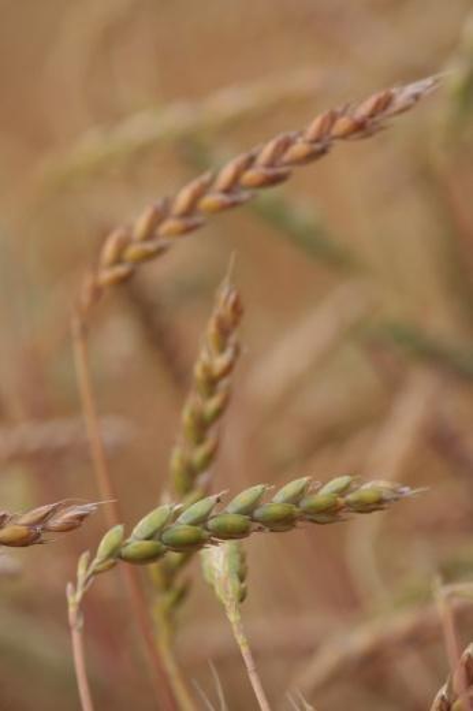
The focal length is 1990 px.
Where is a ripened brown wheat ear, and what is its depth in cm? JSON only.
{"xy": [238, 183], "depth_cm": 49.0}
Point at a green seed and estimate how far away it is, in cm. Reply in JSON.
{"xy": [183, 538], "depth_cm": 43.3}
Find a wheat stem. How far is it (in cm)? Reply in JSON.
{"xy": [93, 421], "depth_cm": 54.8}
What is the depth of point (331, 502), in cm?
42.8
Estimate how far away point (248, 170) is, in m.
0.48
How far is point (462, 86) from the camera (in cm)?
62.8
